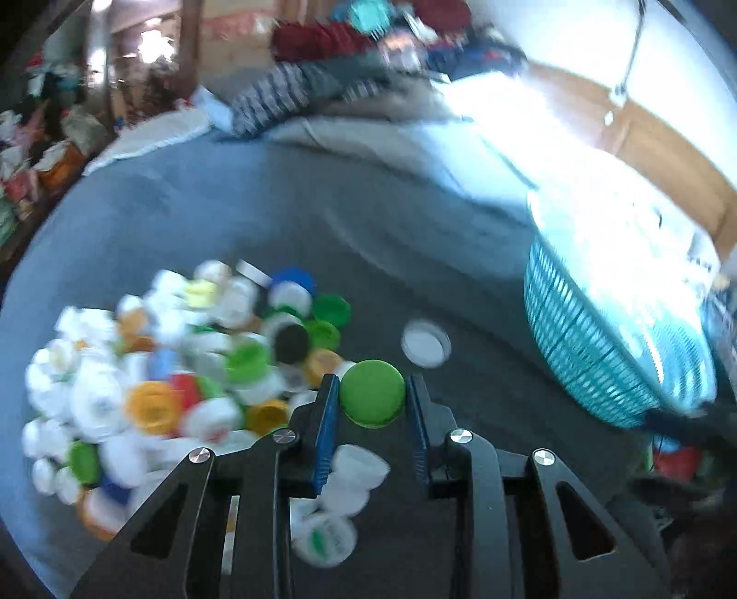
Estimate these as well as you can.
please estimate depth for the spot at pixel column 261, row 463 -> 66 millimeters
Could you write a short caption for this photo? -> A black gripper holds a green cap above a dark cloth scattered with colourful plastic caps.
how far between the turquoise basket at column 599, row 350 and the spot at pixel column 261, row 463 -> 229 millimeters
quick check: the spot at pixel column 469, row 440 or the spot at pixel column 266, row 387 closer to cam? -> the spot at pixel column 469, row 440
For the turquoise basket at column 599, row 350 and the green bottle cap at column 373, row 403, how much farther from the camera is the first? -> 50 millimeters
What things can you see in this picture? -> There is a pile of plastic caps in mixed colours, a plastic basket, a dark cloth surface, heaped fabrics in the background and a black two-fingered gripper.
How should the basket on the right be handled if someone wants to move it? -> Lift it by its rim with a steady grip and keep it upright so that anything inside doesn't spill.
